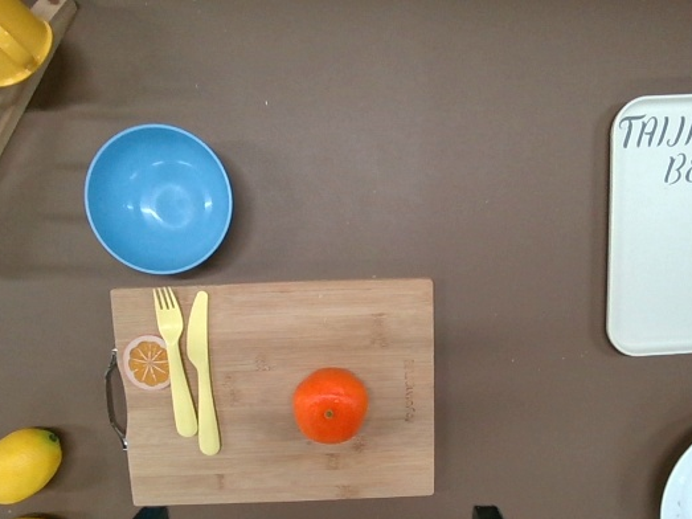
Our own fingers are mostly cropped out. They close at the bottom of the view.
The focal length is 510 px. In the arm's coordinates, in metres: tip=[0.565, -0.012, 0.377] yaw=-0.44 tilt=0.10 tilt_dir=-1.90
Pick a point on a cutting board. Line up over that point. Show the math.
Cutting board: pixel (275, 331)
Spot straight below the gripper: (341, 317)
Offset right in the image ≈ -0.068 m
Offset up in the image ≈ -0.013 m
Image right, in the arm's axes = (cos(yaw), sin(yaw)) = (cos(-0.44), sin(-0.44)) = (0.905, -0.426)
Image up, in the arm's axes = (-sin(yaw), cos(yaw)) = (0.426, 0.905)
Move = offset right * image right + offset up * image up = -0.068 * (0.905, -0.426) + (-0.013) * (0.426, 0.905) = (-0.067, 0.017) m
Target = tip + move = (0.565, -0.012) + (-0.067, 0.017) = (0.498, 0.005) m
Length of the move = sqrt((-0.067)^2 + 0.017^2) = 0.069 m
Lined up to begin with (within 0.02 m)? 0.069 >= 0.02, so no
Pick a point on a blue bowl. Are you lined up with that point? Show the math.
Blue bowl: pixel (158, 186)
Spot straight below the gripper: (341, 317)
Offset right in the image ≈ -0.178 m
Offset up in the image ≈ 0.136 m
Image right, in the arm's axes = (cos(yaw), sin(yaw)) = (cos(-0.44), sin(-0.44)) = (0.905, -0.426)
Image up, in the arm's axes = (-sin(yaw), cos(yaw)) = (0.426, 0.905)
Move = offset right * image right + offset up * image up = -0.178 * (0.905, -0.426) + 0.136 * (0.426, 0.905) = (-0.103, 0.199) m
Target = tip + move = (0.565, -0.012) + (-0.103, 0.199) = (0.462, 0.187) m
Length of the move = sqrt((-0.103)^2 + 0.199^2) = 0.224 m
Lined up (within 0.02 m)? 0.224 >= 0.02, so no
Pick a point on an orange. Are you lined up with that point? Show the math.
Orange: pixel (331, 400)
Spot straight below the gripper: (341, 317)
Offset right in the image ≈ -0.010 m
Offset up in the image ≈ -0.069 m
Image right, in the arm's axes = (cos(yaw), sin(yaw)) = (cos(-0.44), sin(-0.44)) = (0.905, -0.426)
Image up, in the arm's axes = (-sin(yaw), cos(yaw)) = (0.426, 0.905)
Move = offset right * image right + offset up * image up = -0.010 * (0.905, -0.426) + (-0.069) * (0.426, 0.905) = (-0.038, -0.058) m
Target = tip + move = (0.565, -0.012) + (-0.038, -0.058) = (0.527, -0.070) m
Length of the move = sqrt((-0.038)^2 + (-0.058)^2) = 0.069 m
Lined up (within 0.02 m)? 0.069 >= 0.02, so no
